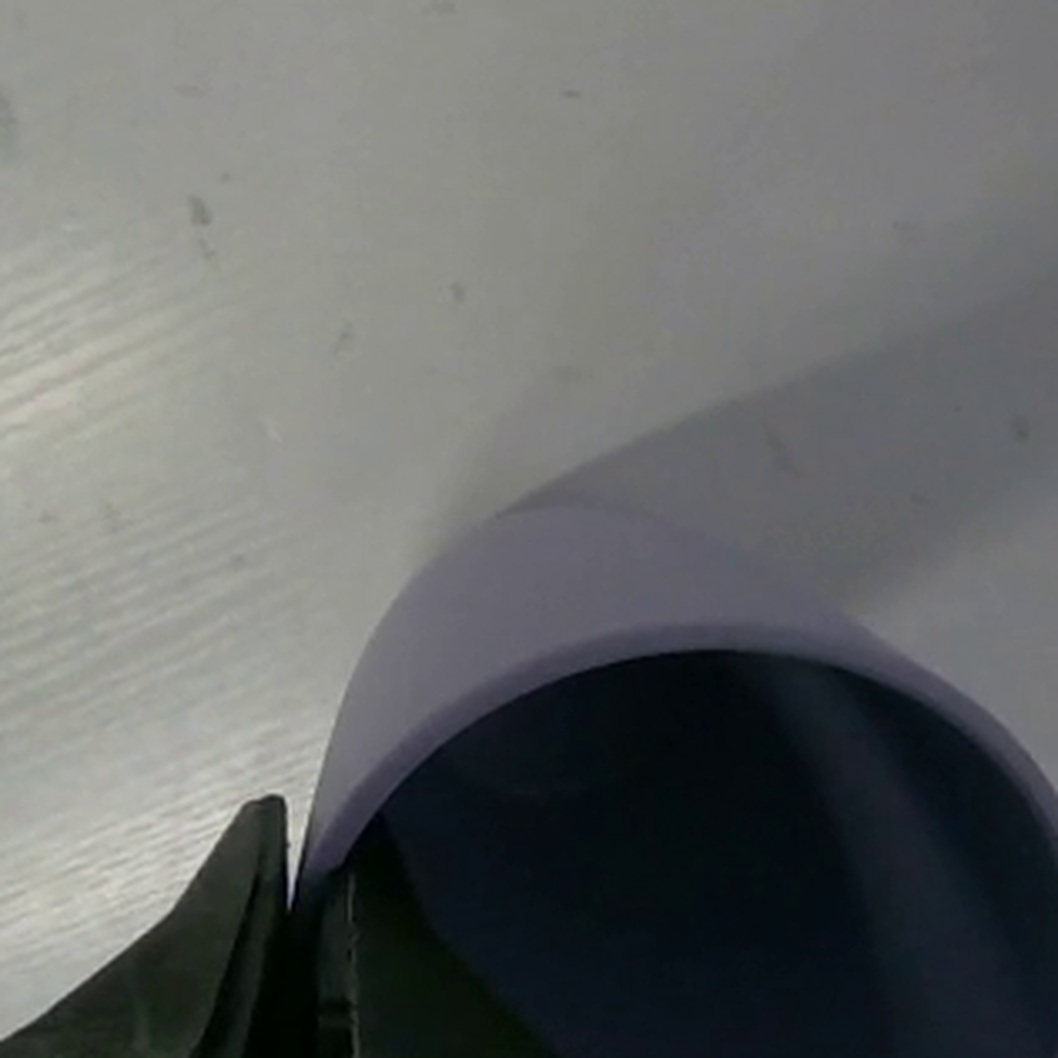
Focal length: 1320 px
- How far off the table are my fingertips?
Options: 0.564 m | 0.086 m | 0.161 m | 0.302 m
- 0.086 m
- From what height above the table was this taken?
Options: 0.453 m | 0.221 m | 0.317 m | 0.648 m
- 0.221 m
